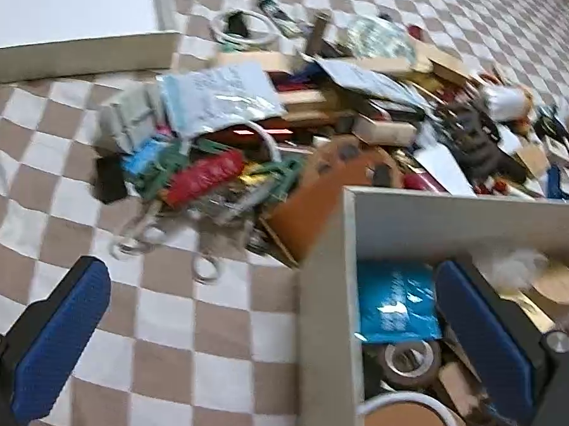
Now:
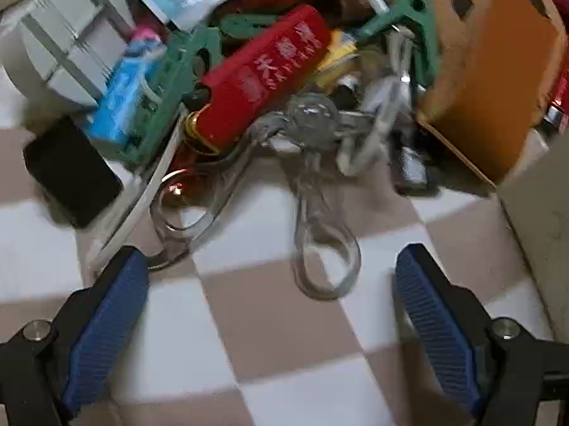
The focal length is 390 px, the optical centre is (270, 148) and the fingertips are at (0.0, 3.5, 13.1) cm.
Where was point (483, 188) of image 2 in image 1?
[289, 262]
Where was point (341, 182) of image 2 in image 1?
[222, 232]
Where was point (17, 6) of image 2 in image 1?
[105, 74]
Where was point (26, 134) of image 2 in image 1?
[94, 153]
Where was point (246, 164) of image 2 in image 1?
[182, 217]
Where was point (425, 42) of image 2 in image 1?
[283, 183]
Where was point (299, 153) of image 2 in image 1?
[202, 218]
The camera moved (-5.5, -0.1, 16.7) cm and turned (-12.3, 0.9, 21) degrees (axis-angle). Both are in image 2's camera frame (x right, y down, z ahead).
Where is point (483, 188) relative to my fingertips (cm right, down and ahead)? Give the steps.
In image 1: (289, 262)
Lens distortion: too large to triangulate
Depth ~ 13.9 cm
Right of the camera ~ 8.5 cm
Down from the camera ~ 1.6 cm
Offset = (right, down, depth) - fingertips = (8.5, 1.6, 13.9) - (0.0, 3.5, 13.1) = (8.5, -1.9, 0.8) cm
Between the fingers? no
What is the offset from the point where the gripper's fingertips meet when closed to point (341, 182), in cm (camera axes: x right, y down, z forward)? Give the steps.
In image 1: (222, 232)
Lens distortion: small
Without the rotation = (222, 232) rotated by (12.3, -0.9, -21) degrees = (235, 161)
Disparity in x = 235 - 341 = -106 px
Pixels from centre = 235 - 270 = -35 px
Depth = (focal length * move right - pixels from centre * move ahead) / disparity = (390 * (-5.5) - (-35) * 16.7) / (-106) = (-2145 - (-584.5)) / (-106) = -1560.5 / (-106) = 14.7 cm
Right of the camera = (x - centre x) * depth / focal length = (341 - 270) * 14.7 / 390 = 2.7 cm
Down from the camera = (y - centre y) * depth / focal length = (182 - 148) * 14.7 / 390 = 1.3 cm
Offset = (right, down, depth) - fingertips = (2.7, 1.3, 14.7) - (0.0, 3.5, 13.1) = (2.7, -2.2, 1.6) cm
Between the fingers? no
